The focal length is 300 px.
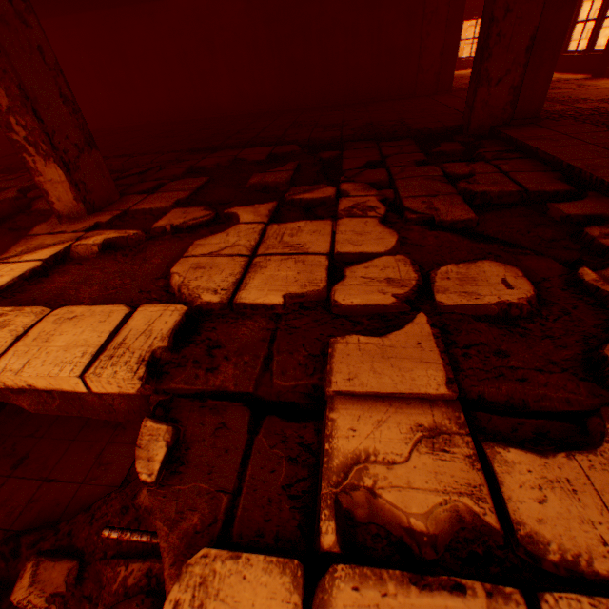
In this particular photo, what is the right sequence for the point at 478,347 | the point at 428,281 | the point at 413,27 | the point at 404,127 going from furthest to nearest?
1. the point at 413,27
2. the point at 404,127
3. the point at 428,281
4. the point at 478,347

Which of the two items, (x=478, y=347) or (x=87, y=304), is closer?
(x=478, y=347)

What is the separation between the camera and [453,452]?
3.44ft

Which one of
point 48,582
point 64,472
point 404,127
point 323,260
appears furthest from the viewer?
point 404,127

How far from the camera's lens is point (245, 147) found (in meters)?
5.38

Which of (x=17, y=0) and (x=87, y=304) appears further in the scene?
(x=17, y=0)

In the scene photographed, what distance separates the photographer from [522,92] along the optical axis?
4.32 metres

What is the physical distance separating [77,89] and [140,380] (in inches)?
483

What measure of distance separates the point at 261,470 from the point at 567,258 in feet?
7.41

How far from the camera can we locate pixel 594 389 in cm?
120

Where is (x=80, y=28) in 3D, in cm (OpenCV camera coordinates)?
(-619, -764, 841)

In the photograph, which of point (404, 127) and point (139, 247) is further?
point (404, 127)

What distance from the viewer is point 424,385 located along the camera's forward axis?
1.22 metres

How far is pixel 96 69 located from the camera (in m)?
8.98

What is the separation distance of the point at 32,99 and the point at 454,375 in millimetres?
3893

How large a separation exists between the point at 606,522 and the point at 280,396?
44.4 inches

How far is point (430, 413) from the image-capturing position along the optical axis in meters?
1.17

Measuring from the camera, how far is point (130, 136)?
25.7 ft

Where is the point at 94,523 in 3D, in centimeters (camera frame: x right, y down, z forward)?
(-223, 234, 324)

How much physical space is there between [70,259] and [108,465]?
307 cm

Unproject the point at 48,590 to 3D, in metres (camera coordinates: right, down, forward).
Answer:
(-2.31, 2.58, 2.74)

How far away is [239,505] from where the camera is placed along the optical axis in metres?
1.04

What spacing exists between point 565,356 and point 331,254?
138 cm
